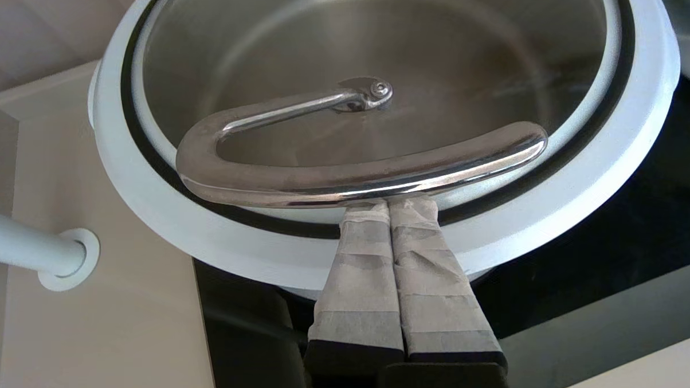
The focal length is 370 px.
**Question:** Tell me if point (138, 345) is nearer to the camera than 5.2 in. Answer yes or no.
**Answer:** no

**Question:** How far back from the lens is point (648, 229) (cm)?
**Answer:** ~28.3 cm

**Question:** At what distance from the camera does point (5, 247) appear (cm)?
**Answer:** ~27.4 cm

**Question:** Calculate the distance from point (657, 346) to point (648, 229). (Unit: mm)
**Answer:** ~88 mm

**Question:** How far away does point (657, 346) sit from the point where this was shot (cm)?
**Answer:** ~24.7 cm

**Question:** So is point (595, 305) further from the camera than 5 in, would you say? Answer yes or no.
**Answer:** yes

